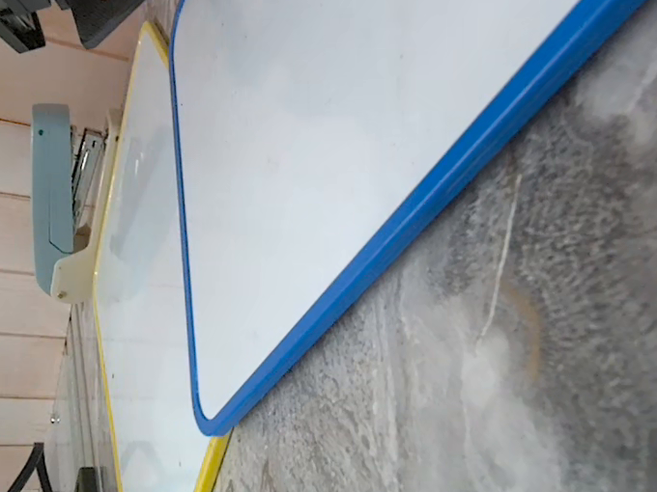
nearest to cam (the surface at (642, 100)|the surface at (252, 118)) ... surface at (642, 100)
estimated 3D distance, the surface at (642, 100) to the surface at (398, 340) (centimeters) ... 7
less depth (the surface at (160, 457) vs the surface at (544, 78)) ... surface at (544, 78)
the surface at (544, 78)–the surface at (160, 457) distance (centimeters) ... 26
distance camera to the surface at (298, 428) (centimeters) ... 19
